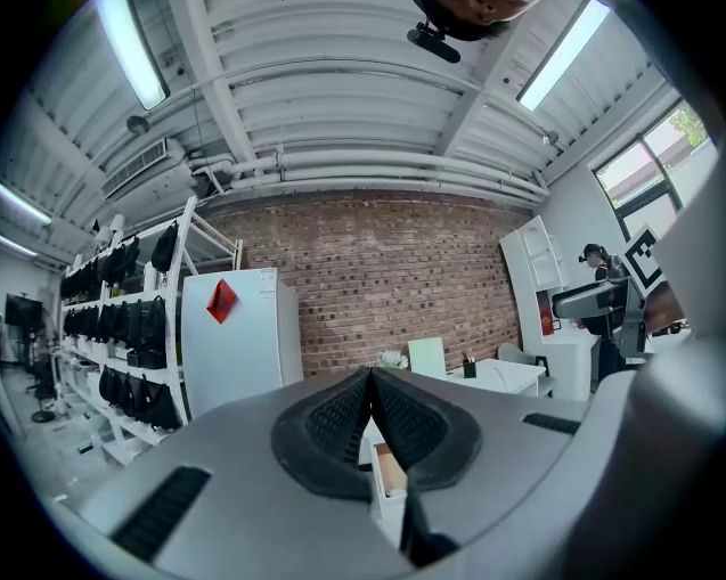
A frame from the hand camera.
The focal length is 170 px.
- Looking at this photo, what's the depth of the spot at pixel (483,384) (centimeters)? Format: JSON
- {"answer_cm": 86.3}
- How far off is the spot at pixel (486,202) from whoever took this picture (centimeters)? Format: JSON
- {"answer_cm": 176.0}
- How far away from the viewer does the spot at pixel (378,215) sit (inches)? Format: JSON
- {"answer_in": 58.7}
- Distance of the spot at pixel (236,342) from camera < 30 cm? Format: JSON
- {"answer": false}
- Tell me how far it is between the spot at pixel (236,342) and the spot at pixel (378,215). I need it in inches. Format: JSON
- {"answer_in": 56.1}
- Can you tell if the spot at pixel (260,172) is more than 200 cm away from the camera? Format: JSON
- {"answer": false}
